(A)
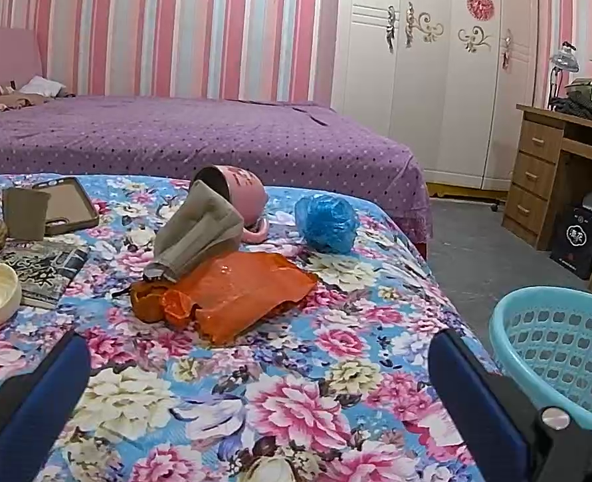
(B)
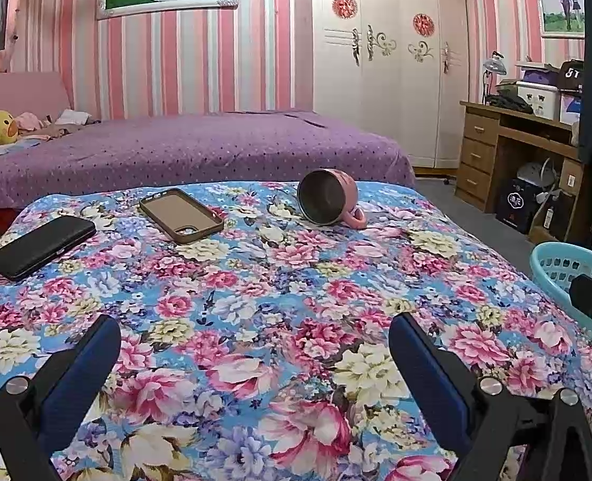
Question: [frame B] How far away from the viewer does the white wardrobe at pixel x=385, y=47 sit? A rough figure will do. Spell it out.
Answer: eighty-nine inches

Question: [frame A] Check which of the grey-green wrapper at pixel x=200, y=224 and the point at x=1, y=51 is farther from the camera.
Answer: the point at x=1, y=51

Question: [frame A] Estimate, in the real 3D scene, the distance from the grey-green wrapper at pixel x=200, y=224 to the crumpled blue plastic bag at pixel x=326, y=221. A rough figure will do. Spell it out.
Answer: five inches

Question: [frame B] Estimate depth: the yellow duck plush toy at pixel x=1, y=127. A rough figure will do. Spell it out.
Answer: forty-seven inches

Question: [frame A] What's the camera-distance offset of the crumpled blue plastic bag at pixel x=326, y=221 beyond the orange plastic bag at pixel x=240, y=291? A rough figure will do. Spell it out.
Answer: four inches

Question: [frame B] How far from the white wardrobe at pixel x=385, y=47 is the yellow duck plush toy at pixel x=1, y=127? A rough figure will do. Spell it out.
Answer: one hundred ten inches

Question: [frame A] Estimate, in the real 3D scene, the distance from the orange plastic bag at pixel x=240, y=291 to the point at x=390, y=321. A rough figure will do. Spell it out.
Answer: five inches

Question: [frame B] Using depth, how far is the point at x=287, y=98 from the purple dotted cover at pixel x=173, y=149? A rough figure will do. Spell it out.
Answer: eighty-three inches

